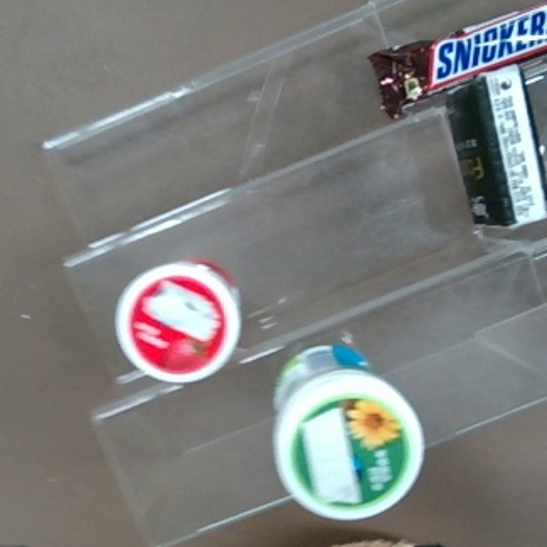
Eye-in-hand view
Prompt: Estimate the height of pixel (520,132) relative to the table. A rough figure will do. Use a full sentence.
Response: Relative to the table, the height of pixel (520,132) is 6 in.

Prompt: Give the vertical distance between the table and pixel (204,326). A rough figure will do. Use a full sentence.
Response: Measured up from the table, pixel (204,326) is at 7 in.

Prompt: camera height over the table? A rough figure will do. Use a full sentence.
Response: The camera is 18 in above the table.

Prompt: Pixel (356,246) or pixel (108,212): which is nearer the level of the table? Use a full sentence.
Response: Of pixel (356,246) and pixel (108,212), pixel (108,212) is lower.

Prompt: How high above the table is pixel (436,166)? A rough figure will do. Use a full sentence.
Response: Measured up from the table, pixel (436,166) is at 3 in.

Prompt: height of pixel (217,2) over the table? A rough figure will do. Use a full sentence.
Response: Relative to the table, the height of pixel (217,2) is 0 in.

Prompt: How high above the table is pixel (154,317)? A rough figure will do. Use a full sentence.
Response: Pixel (154,317) is 7 in above the table.

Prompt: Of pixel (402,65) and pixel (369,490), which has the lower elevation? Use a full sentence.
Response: Of pixel (402,65) and pixel (369,490), pixel (402,65) is lower.

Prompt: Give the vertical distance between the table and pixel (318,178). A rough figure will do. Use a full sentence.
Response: Pixel (318,178) is 3 in above the table.

